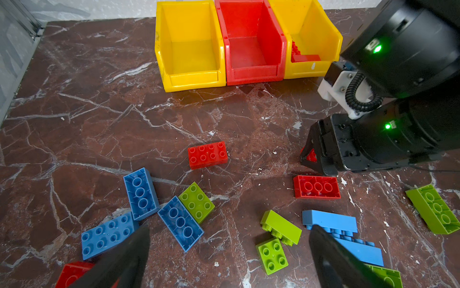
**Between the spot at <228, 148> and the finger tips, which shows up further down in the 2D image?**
In the 2D image, the finger tips appear further down.

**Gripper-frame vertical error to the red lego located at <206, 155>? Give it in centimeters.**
For the arm to point straight at the red lego located at <206, 155>, its up/down shift in the gripper's frame is 5.0 centimeters down.

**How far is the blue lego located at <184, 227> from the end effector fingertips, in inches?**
6.2 inches.

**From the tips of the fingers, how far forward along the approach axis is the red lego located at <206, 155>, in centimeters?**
That'd be 17.3 centimeters.

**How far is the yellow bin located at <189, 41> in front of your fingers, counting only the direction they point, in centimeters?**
41.0 centimeters or so.

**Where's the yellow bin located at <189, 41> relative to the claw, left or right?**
Left, no doubt.

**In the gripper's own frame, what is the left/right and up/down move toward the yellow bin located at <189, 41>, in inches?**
The gripper should go 3.7 inches left and 4.7 inches up.

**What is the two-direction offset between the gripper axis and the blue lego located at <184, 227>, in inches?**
The in-plane displacement from the gripper axis to the blue lego located at <184, 227> amounts to 2.4 inches left and 4.4 inches down.

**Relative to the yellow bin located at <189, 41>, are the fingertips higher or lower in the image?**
The fingertips are lower in the image.

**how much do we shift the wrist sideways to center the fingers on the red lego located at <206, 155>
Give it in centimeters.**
Just about 3.4 centimeters left.

